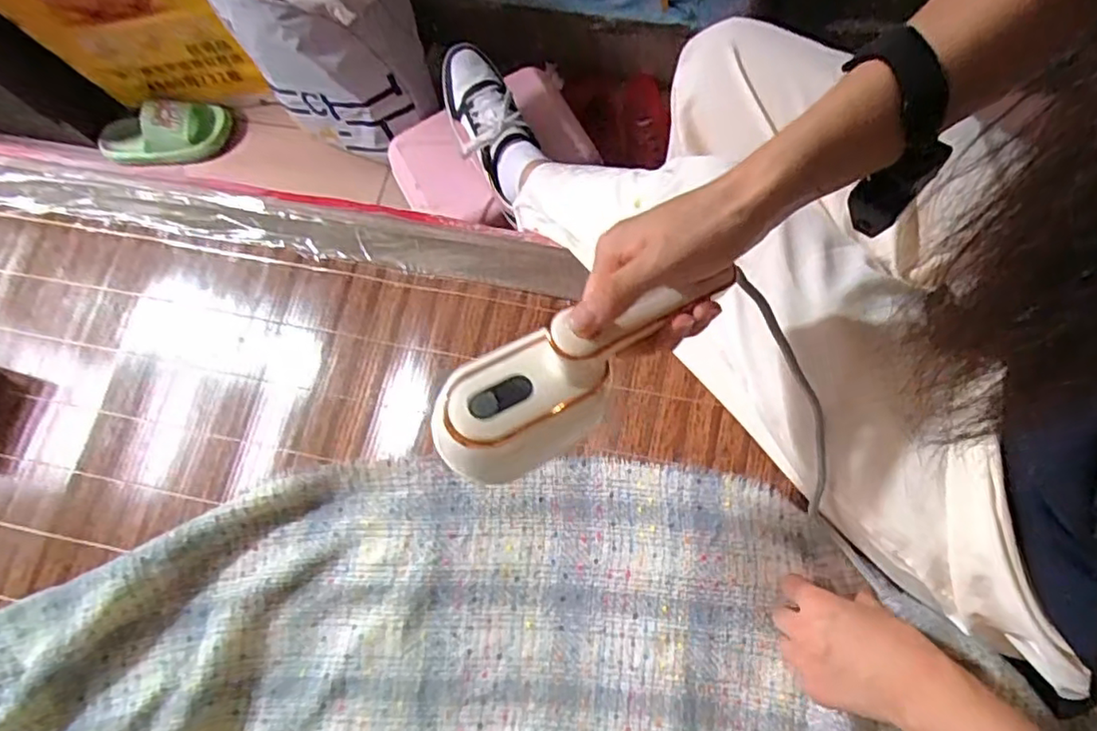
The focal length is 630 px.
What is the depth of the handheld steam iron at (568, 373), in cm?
37.5
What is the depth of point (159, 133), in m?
1.132
